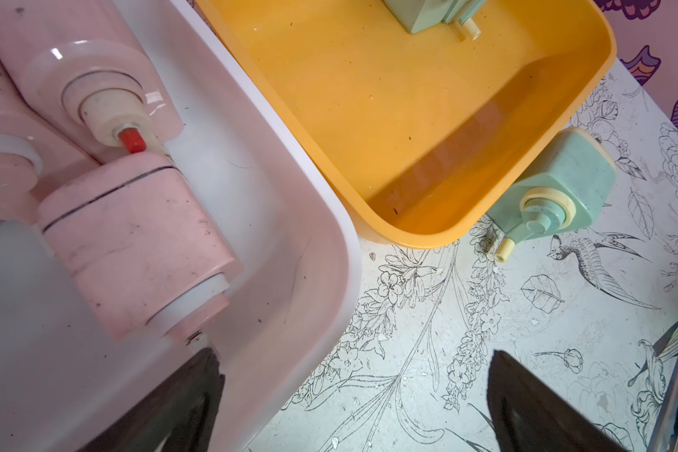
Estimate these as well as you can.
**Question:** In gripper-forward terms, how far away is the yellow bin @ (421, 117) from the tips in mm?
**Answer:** 216

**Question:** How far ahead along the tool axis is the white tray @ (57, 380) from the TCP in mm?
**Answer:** 34

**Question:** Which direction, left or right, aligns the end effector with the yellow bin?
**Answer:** right

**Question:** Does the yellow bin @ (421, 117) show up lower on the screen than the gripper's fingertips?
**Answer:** no

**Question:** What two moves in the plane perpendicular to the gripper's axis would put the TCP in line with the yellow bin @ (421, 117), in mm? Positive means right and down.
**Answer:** [65, -41]

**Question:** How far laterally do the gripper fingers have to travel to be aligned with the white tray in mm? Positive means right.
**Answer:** -165

